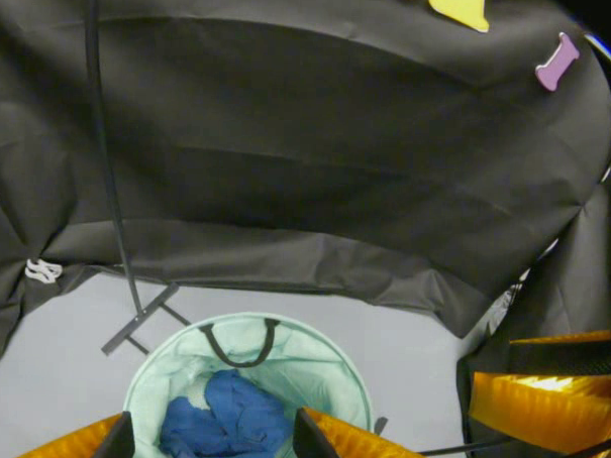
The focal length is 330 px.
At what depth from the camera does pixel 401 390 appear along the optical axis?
0.910 metres

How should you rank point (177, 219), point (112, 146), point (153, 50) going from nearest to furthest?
point (153, 50)
point (112, 146)
point (177, 219)

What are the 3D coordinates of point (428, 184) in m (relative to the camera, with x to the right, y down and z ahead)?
(0.294, -0.127, 0.720)

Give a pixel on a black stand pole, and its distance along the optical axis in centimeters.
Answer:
(102, 142), 39.6 centimeters

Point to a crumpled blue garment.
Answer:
[224, 427]

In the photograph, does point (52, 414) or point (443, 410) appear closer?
point (52, 414)

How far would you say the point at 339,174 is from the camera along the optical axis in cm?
69.6

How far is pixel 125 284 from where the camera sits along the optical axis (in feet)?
2.917

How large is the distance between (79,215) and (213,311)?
523 millimetres

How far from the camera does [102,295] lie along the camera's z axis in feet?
2.757

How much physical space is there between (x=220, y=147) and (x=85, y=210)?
1.383ft

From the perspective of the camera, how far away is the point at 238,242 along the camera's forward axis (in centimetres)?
84.2

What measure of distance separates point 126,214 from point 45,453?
2.461ft

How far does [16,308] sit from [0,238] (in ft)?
0.939

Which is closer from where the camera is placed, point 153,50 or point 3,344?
point 153,50

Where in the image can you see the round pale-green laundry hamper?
[169, 376]

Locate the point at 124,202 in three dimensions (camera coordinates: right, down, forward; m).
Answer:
(-0.423, -0.087, 0.683)

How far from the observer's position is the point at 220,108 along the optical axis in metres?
0.558

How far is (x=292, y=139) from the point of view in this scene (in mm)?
627

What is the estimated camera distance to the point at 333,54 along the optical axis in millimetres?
507
